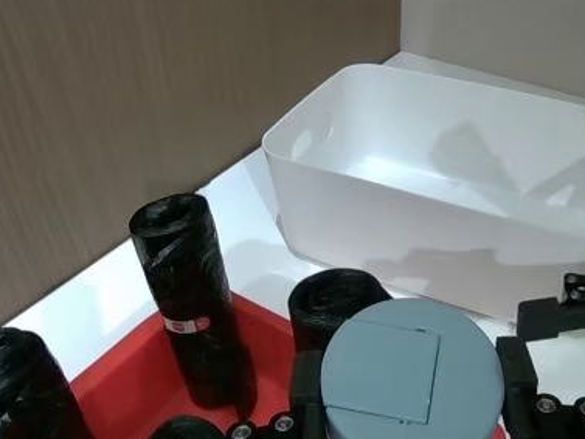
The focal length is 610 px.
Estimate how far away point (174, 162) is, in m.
0.613
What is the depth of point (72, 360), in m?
0.473
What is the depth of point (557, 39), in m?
0.812
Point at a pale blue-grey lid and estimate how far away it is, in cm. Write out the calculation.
Position in the image: (405, 382)
Edges: (325, 408), (504, 386)
Size in pixels = √((504 - 325)² + (408 - 386)²) = 180 px
True size ≈ 4.9 cm
Depth = focal length · true size / size in pixels = 610 · 4.9 / 180 = 16.6 cm
